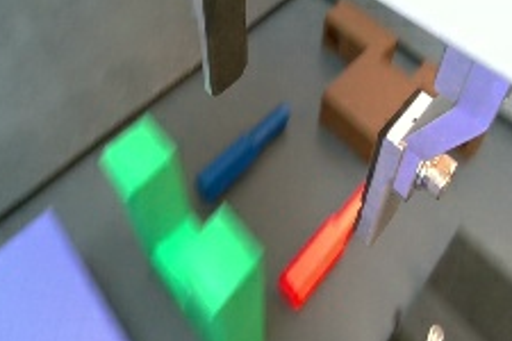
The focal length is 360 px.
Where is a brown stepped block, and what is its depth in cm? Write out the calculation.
Pixel: (372, 92)
Edge pixels: (324, 124), (395, 35)
Span in pixels = √((395 - 324)² + (124 - 35)²) = 114 px
Real span ≈ 10.3 cm
Distance from the camera = focal length × real span / span in pixels = 360 × 10.3 / 114 = 32.5 cm
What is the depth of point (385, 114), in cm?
30.8
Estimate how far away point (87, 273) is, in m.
0.28
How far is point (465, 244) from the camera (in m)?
0.25
